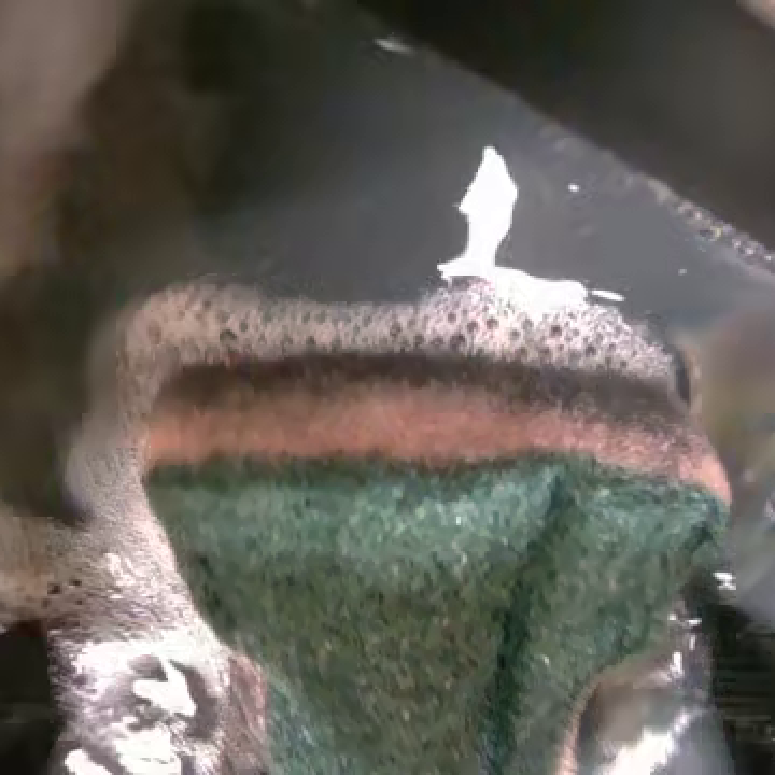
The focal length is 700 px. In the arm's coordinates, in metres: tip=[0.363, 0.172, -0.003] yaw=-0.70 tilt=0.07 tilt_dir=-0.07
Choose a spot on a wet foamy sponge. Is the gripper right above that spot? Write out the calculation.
Wet foamy sponge: at (425, 562)
Going straight down, the gripper lands at: (387, 638)
Error right in the image ≈ 0.002 m
Error up in the image ≈ 0.025 m
Image right, in the arm's axes = (cos(yaw), sin(yaw)) = (cos(-0.70), sin(-0.70)) = (0.765, -0.644)
Image up, in the arm's axes = (-sin(yaw), cos(yaw)) = (0.644, 0.765)
Move = error right × image right + error up × image up = 0.002 × (0.765, -0.644) + 0.025 × (0.644, 0.765) = (0.018, 0.018) m
New position = tip + move = (0.363, 0.172) + (0.018, 0.018) = (0.381, 0.190) m
Distance to move = √(0.018² + 0.018²) = 0.025 m
Lined up (within 0.02 m)? 0.025 ≥ 0.02, so no
